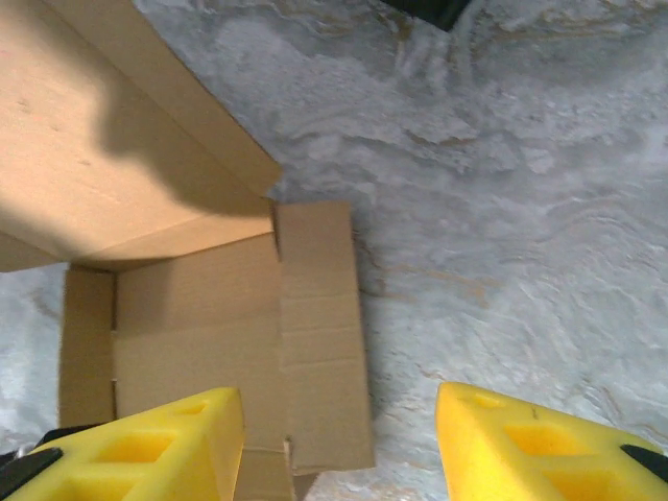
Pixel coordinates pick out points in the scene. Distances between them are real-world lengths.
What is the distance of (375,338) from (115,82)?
0.170 m

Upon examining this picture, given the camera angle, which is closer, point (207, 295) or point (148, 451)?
point (148, 451)

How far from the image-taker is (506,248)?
0.657 feet

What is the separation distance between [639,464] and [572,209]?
0.155m

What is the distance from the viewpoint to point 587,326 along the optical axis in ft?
0.591

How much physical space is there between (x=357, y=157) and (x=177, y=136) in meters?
0.117

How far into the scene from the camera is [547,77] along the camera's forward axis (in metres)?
0.200

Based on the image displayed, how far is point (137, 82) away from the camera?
0.131 metres

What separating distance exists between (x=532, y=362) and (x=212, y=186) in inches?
6.84

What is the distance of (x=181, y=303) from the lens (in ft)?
0.987

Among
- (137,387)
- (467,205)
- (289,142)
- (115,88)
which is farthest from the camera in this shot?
(137,387)

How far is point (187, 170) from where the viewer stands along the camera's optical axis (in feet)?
0.596

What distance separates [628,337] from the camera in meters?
0.172

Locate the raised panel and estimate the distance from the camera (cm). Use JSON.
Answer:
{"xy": [104, 157], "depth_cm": 16.3}

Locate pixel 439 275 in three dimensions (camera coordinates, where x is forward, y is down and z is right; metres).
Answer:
(0.215, 0.013, 0.055)

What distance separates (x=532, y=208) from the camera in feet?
0.645

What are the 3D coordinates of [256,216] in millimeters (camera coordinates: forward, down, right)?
(242, -20, -47)

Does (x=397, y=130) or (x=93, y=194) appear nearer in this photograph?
(x=93, y=194)
